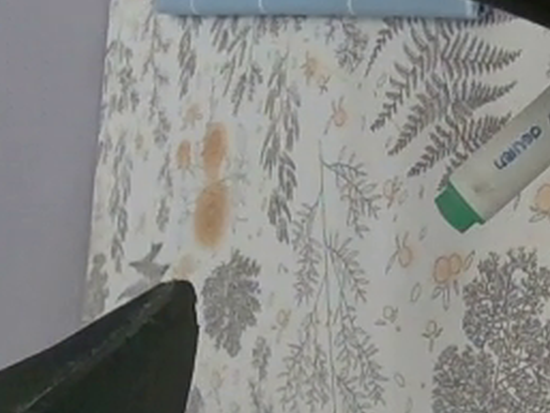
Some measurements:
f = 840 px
camera to the spot at (300, 131) distance pls
Give it in cm. Digits only.
44.8

The spot at (337, 225) and the spot at (240, 399): distance in cm? Digits only.
11.9

Which is farther away in this picture, the spot at (337, 225) or the spot at (148, 116)?
spot at (148, 116)

Note to self: check how much farther the spot at (245, 24) is from the camera than the spot at (409, 364). Give it in cm. Digits only.
15.5

The spot at (240, 399) — depth in cm? Digits only.
46.4

Could you tell me how far apart the spot at (300, 131) and the spot at (409, 364) really are in cm? Digits only.
14.7

What's the length of the vector from the spot at (148, 116) to the spot at (116, 108) in cm? Digits only.
6.0

what depth is the spot at (116, 108) at
Give it in cm. Digits only.
65.5

